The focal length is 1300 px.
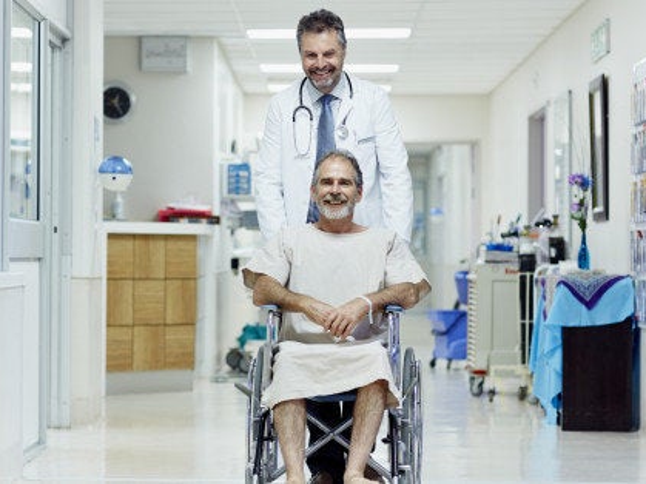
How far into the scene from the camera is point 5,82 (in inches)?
196

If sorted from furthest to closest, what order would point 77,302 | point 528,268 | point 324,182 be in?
1. point 528,268
2. point 77,302
3. point 324,182

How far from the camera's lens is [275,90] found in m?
13.2

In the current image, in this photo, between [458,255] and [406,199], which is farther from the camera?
[458,255]

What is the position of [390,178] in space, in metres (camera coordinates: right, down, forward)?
(0.21, -0.20, 4.11)

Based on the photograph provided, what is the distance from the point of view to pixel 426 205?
68.9 feet

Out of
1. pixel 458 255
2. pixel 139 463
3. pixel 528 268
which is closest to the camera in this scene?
pixel 139 463

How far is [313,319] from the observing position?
12.1 feet

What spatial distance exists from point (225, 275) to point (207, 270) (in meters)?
1.41

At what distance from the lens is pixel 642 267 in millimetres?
6630

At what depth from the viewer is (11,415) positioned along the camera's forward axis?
192 inches

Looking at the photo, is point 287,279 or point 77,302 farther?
point 77,302

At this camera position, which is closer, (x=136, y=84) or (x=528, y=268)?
(x=528, y=268)

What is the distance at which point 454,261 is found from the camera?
706 inches

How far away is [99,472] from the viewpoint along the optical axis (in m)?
5.14

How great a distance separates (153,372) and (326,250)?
4.79 m

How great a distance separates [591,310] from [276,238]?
3161mm

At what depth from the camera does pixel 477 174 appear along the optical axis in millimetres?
13886

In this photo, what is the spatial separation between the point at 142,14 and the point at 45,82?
118 inches

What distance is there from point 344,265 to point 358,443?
1.81ft

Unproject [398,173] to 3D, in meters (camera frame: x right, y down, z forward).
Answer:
(0.24, -0.22, 4.10)

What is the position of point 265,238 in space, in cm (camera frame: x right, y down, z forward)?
(-17, -1, 398)

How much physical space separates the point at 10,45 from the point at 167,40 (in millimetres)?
4921
